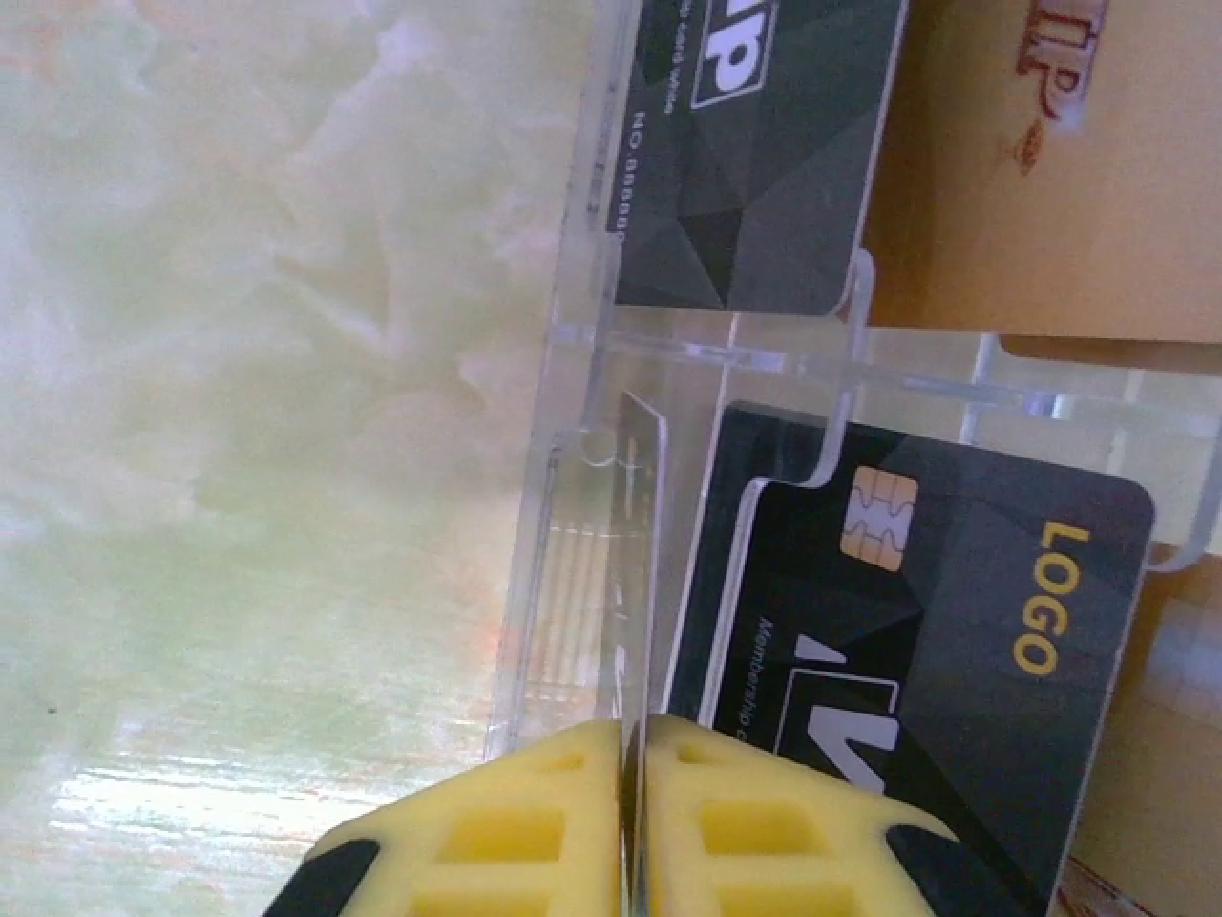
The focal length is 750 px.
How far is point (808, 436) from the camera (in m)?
0.095
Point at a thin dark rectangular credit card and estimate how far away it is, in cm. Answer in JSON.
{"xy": [905, 629], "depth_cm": 8.3}
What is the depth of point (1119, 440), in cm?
7.3
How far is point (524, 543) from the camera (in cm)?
13.3
